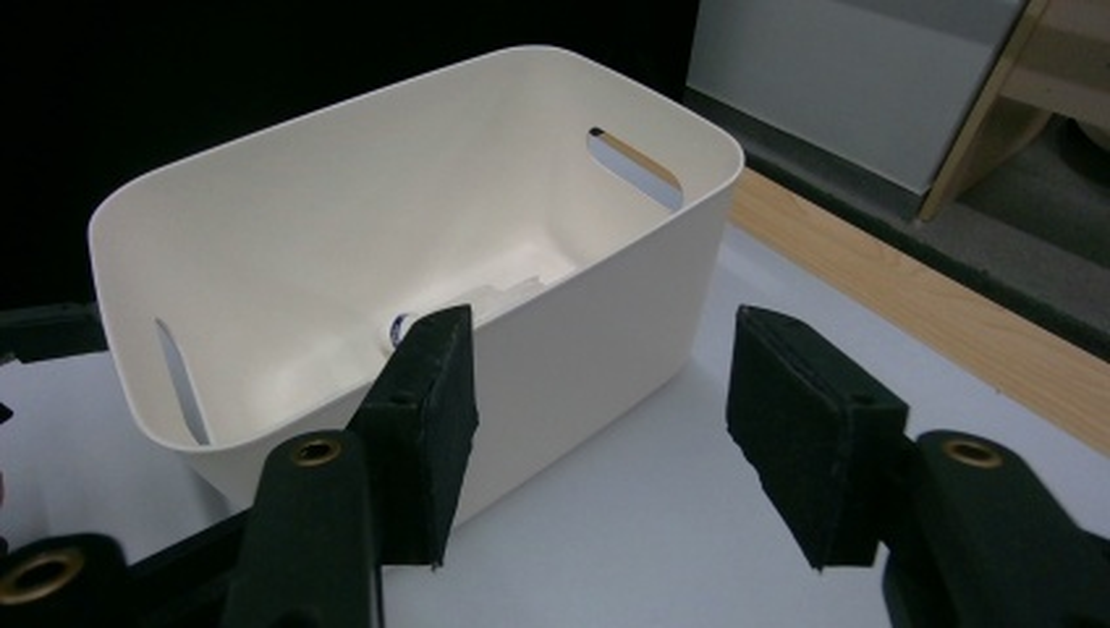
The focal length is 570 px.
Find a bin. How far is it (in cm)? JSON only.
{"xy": [433, 213], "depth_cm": 37.5}
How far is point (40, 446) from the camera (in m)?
0.340
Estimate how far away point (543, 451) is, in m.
0.290
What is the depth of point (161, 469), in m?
0.325
